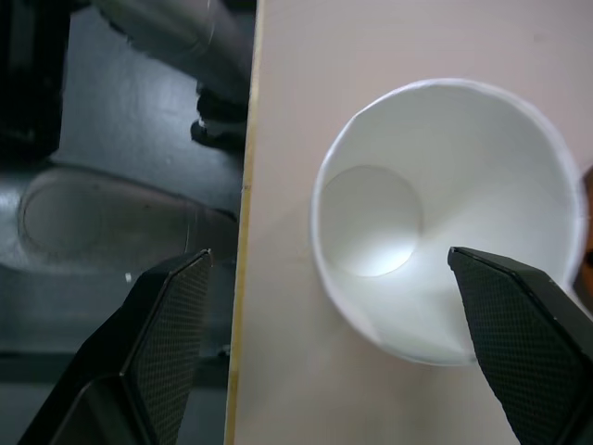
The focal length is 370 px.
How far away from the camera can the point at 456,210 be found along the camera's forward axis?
154 millimetres

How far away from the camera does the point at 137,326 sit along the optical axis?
0.062 metres

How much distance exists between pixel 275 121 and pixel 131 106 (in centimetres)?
83.2

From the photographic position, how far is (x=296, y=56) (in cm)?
18.5

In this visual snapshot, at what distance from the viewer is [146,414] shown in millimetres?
61

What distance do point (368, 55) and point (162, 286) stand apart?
16.6 cm

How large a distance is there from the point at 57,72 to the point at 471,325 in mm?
330

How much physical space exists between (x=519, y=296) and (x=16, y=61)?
32.6 centimetres

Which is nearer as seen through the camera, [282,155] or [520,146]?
[520,146]

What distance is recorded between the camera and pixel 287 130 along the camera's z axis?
182 mm

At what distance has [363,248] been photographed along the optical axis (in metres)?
0.178

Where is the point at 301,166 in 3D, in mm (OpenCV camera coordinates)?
(5, -28, 182)

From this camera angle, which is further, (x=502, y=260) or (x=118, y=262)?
(x=118, y=262)

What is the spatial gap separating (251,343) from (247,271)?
3.6 centimetres

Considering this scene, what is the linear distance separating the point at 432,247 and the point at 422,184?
0.029 m

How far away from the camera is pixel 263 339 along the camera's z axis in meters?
0.182

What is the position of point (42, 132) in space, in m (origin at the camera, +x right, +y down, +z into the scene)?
(-0.202, -0.074, 0.295)

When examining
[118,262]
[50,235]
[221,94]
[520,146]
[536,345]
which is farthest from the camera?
[221,94]

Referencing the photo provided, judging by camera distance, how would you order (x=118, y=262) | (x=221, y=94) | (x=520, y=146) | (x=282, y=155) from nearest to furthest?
(x=520, y=146) → (x=282, y=155) → (x=118, y=262) → (x=221, y=94)

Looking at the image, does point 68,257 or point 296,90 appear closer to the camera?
point 296,90

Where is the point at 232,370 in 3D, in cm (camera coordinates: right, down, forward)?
(-2.9, 7.2, 17.9)

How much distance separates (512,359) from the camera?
7.3 cm

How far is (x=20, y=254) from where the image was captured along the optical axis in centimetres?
28.5
